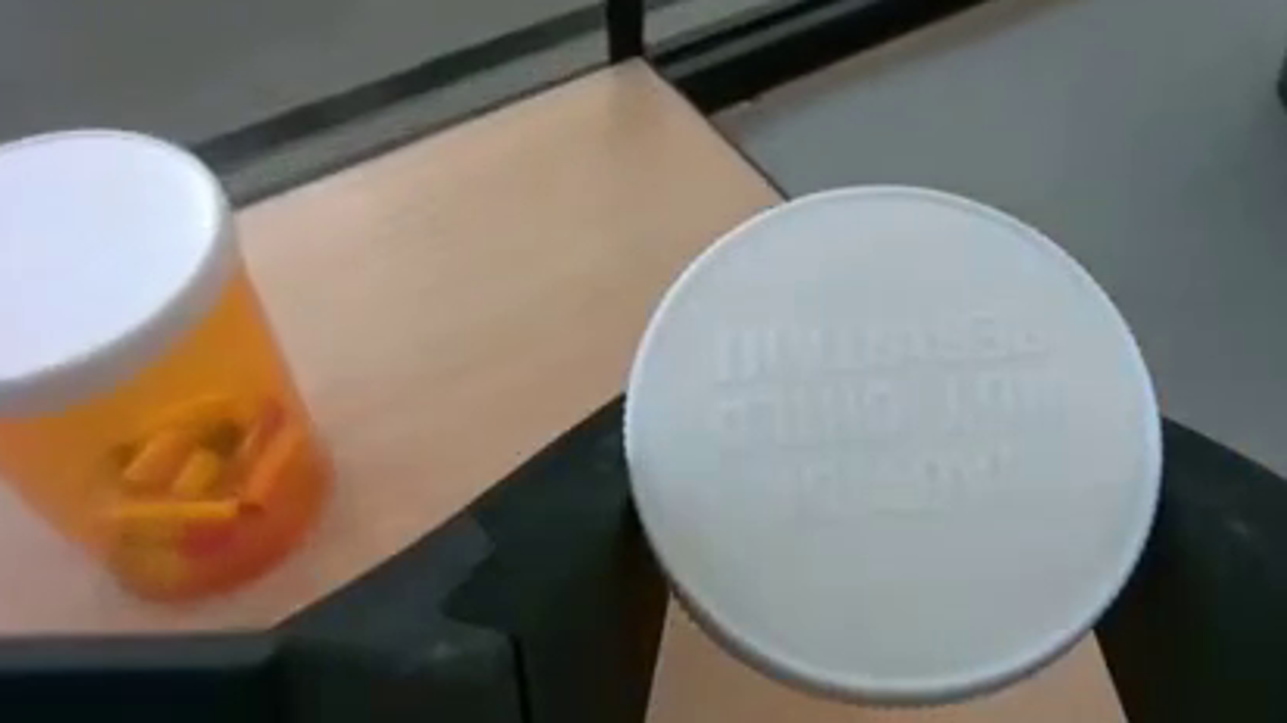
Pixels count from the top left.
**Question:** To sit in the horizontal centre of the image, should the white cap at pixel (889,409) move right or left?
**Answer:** left

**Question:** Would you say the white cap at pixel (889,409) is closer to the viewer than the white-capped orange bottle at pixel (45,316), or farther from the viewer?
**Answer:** closer

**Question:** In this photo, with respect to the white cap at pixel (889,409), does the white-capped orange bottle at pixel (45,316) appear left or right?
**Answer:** left

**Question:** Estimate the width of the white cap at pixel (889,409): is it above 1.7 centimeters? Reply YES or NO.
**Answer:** YES

